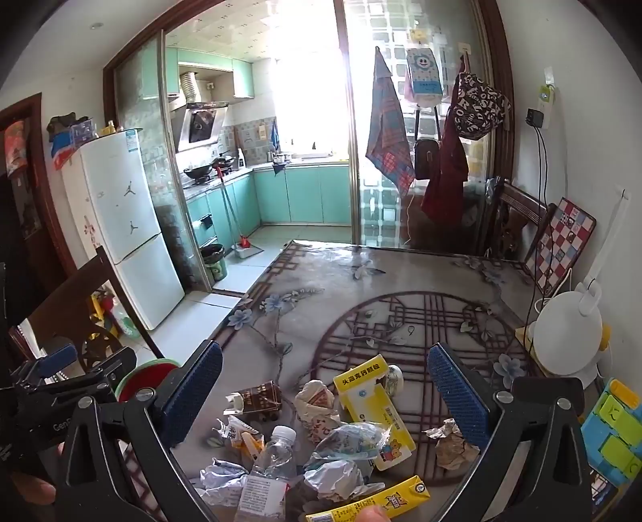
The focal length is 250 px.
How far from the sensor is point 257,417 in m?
0.33

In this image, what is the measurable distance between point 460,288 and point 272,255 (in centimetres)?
200.5

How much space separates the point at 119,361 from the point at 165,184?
186.5cm

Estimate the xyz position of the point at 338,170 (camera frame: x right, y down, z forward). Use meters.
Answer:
(0.173, -1.073, 2.498)

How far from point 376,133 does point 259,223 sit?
2.29 meters

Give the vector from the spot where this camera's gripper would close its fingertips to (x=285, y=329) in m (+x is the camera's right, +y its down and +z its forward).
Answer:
(-0.077, 0.084, 0.369)

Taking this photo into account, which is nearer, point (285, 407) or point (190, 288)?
point (285, 407)

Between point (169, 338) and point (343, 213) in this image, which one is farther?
point (343, 213)

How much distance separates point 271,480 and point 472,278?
0.64 m

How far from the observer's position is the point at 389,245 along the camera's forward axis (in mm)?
1323

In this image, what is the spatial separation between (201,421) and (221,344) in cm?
17.9

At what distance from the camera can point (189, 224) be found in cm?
164.9

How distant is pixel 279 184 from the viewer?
8.951 feet

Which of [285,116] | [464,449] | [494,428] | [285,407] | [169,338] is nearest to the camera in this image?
[494,428]

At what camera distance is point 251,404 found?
32.3 cm

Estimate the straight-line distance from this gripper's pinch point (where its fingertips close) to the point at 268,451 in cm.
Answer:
23.9

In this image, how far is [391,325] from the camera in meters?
0.48

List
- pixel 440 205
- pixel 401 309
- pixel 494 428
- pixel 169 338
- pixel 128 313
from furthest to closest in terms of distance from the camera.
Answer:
pixel 169 338, pixel 440 205, pixel 128 313, pixel 401 309, pixel 494 428

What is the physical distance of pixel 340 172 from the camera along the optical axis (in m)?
2.50

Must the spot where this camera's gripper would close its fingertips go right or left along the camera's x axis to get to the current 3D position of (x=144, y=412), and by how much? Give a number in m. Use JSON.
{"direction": "left", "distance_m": 0.057}

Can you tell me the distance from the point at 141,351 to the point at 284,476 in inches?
67.62

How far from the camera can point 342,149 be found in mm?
2785

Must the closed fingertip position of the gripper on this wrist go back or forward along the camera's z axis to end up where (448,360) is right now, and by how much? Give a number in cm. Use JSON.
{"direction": "back", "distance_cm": 3.8}

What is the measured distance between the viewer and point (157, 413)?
0.189 ft

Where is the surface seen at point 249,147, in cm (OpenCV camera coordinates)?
(-101.3, -172.2, 305.5)

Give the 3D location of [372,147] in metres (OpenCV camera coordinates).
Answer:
(0.226, -0.556, 1.001)

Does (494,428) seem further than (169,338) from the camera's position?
No
